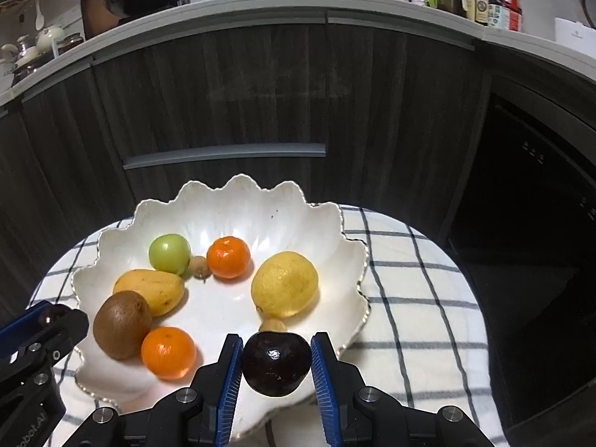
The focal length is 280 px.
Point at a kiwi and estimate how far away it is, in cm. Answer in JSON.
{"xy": [122, 323], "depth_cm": 20.5}
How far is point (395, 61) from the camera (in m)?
0.467
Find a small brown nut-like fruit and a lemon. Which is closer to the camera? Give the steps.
Small brown nut-like fruit: pixel (198, 268), depth ≈ 29.6 cm
Lemon: pixel (285, 283), depth ≈ 23.4 cm
Compare the depths: 23.4 < 29.6
Closer to the camera: lemon
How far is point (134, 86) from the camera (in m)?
0.547
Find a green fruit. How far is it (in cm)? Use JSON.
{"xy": [168, 250], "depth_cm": 28.3}
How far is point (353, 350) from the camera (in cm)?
24.7
